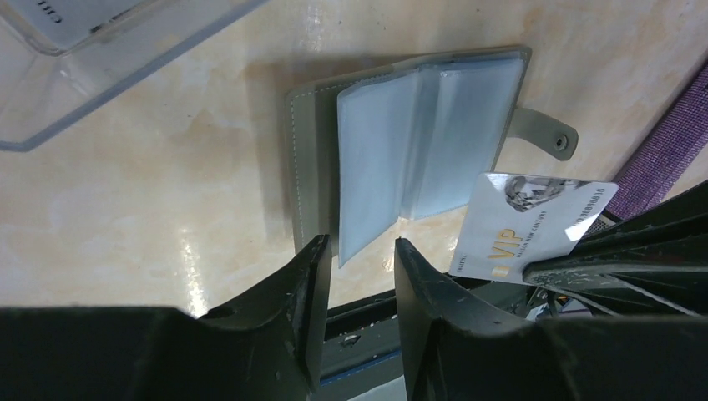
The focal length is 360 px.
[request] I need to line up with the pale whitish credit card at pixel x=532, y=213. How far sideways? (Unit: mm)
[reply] Roughly 80 millimeters right.
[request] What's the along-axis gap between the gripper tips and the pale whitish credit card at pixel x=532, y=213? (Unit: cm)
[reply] Estimated 2.2 centimeters.
